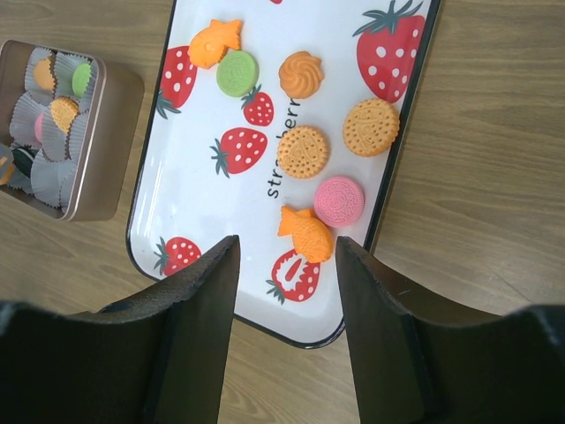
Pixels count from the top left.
**Does nudging the pink disc at (340, 199) on its left side, as the camera sees it, move it closer or farther, relative to the orange fish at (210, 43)?**
Farther.

**From the camera's view, if the gripper moved a little leftward, would the space between it and the green disc at (238, 70) get larger or smaller?**
Smaller.

**Suppose the orange fish slid a tiny bit left within the picture. Would its on-screen distance from the pink disc at (340, 199) grow?**
Yes.

